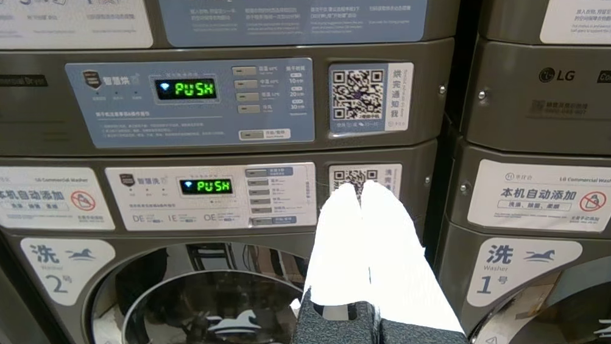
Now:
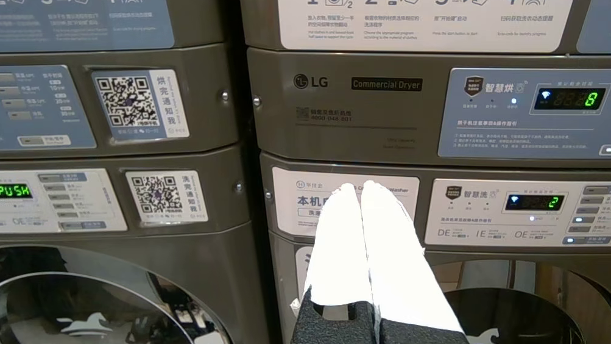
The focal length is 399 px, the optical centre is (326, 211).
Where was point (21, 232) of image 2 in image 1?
[208, 228]
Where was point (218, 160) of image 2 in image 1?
[421, 154]
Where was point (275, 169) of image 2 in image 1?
[484, 162]
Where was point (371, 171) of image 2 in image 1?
[586, 163]
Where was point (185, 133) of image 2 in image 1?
[404, 126]
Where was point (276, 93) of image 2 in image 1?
[516, 87]
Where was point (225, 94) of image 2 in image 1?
[443, 88]
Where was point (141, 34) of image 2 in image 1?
[393, 27]
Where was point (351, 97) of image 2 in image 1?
[593, 90]
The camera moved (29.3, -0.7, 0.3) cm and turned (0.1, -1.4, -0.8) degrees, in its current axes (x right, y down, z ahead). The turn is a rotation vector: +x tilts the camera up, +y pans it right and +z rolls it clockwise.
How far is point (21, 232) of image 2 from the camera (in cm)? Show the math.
In image 1: (208, 228)
Lens distortion: small
Without the rotation = (208, 228) rotated by (-0.1, 1.4, 0.8) degrees = (218, 227)
Parallax in x = 218 - 21 = 197 px
Pixels from centre = 218 - 326 = -108 px
Depth = (focal length * move right - pixels from centre * move ahead) / parallax = (399 * 29.3 - (-108) * 0.3) / 197 = (11690.7 - (-32.4)) / 197 = 11723.1 / 197 = 59.5 cm
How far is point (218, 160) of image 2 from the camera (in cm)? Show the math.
In image 1: (421, 154)
Lens distortion: small
Without the rotation = (421, 154) rotated by (-0.1, 1.4, 0.8) degrees = (432, 156)
Parallax in x = 432 - 218 = 214 px
Pixels from centre = 432 - 326 = 106 px
Depth = (focal length * move right - pixels from centre * move ahead) / parallax = (399 * 29.3 - 106 * 0.3) / 214 = (11690.7 - 31.8) / 214 = 11658.9 / 214 = 54.5 cm
